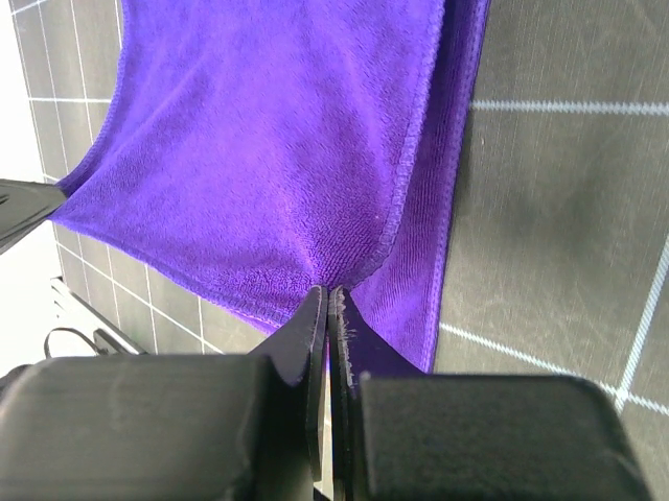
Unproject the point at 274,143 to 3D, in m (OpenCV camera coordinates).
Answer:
(-0.033, -0.056, 0.217)

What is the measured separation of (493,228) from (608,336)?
0.205 feet

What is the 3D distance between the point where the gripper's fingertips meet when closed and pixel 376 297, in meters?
0.077

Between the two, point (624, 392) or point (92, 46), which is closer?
point (624, 392)

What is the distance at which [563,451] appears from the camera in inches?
1.17

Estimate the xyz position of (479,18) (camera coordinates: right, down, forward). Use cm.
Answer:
(5.8, -9.5, 16.5)

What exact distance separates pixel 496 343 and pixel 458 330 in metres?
0.019

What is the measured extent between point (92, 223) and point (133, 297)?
9.34 inches

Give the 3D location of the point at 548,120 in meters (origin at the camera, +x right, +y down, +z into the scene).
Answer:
(0.083, -0.051, 0.159)

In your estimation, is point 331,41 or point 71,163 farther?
point 71,163

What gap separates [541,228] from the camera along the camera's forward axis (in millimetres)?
170

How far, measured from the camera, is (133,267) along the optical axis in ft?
1.525

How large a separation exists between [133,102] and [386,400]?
346 mm

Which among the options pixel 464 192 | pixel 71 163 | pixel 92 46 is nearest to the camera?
pixel 464 192

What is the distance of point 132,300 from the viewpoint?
0.488 m

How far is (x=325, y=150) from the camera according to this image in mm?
196

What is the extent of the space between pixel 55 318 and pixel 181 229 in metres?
0.677

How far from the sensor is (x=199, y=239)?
0.225m

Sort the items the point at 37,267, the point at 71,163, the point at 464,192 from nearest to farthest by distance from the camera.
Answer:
the point at 464,192 < the point at 71,163 < the point at 37,267

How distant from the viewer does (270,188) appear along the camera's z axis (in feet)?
0.674

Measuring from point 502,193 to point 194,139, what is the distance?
18.7 centimetres

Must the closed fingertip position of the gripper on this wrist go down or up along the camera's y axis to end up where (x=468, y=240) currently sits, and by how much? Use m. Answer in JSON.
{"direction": "up", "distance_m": 0.022}

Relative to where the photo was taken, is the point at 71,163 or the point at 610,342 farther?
the point at 71,163

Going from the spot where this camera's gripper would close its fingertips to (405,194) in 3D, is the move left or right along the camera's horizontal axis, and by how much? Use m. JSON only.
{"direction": "right", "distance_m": 0.031}

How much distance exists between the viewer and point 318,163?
0.636 ft

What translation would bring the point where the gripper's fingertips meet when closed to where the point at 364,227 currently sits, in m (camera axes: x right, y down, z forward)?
(0.014, -0.027, 0.015)

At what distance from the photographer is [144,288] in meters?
0.456
